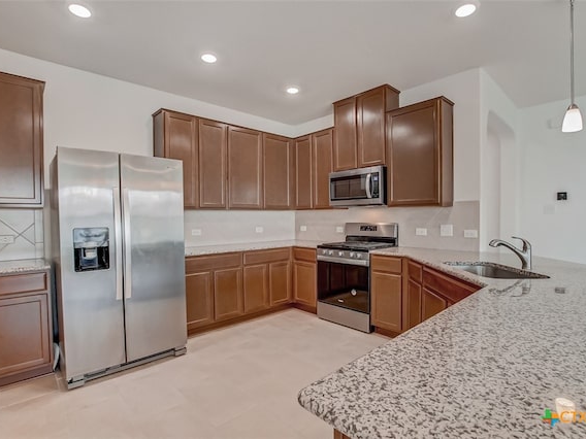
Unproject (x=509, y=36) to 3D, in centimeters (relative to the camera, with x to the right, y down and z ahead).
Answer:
(179, -152, 244)

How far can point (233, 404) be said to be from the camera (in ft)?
6.87

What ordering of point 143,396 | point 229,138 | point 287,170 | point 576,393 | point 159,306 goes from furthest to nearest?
point 287,170
point 229,138
point 159,306
point 143,396
point 576,393

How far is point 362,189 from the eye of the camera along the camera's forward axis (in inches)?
139

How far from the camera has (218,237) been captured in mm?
4062

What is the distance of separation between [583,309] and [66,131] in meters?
4.01

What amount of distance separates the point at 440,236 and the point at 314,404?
10.2 feet

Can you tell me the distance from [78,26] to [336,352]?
3499 millimetres

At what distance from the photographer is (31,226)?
282 cm

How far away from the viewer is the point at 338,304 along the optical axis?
3.58m

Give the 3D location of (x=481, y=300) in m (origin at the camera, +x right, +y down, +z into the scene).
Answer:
(0.83, 0.36, 1.30)

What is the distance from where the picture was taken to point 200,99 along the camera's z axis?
3.83 metres

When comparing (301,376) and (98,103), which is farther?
(98,103)

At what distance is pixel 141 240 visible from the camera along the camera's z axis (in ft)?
8.74

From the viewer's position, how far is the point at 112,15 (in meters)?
2.23

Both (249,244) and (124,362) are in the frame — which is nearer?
(124,362)

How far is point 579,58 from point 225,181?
3.82m

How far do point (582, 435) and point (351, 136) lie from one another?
11.5ft

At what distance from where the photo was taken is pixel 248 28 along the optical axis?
93.1 inches

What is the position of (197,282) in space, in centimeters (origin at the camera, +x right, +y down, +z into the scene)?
(-103, 69, 328)

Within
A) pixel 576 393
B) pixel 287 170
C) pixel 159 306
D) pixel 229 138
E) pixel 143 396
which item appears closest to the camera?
pixel 576 393

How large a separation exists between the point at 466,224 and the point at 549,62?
1725 millimetres

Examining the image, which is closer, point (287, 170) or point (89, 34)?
point (89, 34)
